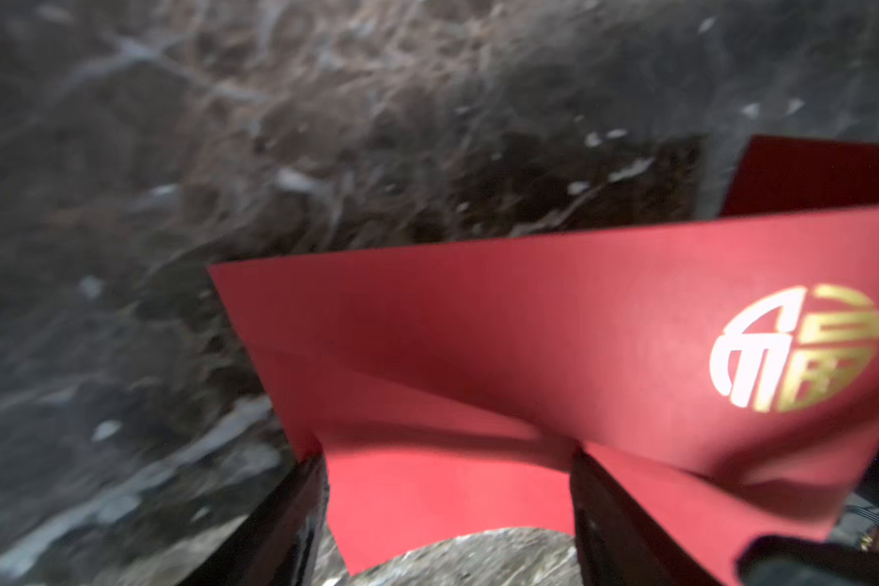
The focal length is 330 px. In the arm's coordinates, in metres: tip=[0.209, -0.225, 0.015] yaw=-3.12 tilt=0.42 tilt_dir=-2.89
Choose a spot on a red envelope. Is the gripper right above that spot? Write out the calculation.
Red envelope: at (711, 349)
Where the gripper would land: (439, 467)
Error right in the picture ~ 0.064 m
Error up in the picture ~ 0.035 m
Picture right, in the arm's axes = (cos(yaw), sin(yaw)) = (cos(-3.12), sin(-3.12)) = (-1.000, -0.022)
Picture up, in the arm's axes = (-sin(yaw), cos(yaw)) = (0.022, -1.000)
Move = error right * picture right + error up * picture up = 0.064 * (-1.000, -0.022) + 0.035 * (0.022, -1.000) = (-0.063, -0.036) m
New position = tip + move = (0.209, -0.225) + (-0.063, -0.036) = (0.146, -0.261) m
Distance to move = sqrt((-0.063)**2 + (-0.036)**2) = 0.073 m
Lined up (within 0.02 m)? 0.073 >= 0.02, so no
